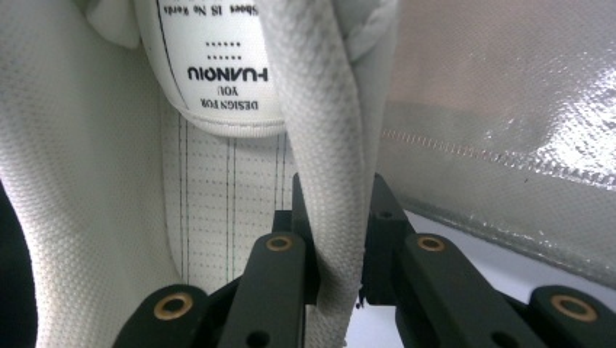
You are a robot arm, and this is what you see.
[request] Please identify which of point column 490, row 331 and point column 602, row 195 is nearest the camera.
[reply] Point column 490, row 331
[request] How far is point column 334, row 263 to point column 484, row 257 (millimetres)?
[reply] Approximately 232 mm
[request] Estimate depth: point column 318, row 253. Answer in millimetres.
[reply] Approximately 76 mm
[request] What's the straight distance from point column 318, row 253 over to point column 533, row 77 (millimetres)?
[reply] Approximately 237 mm
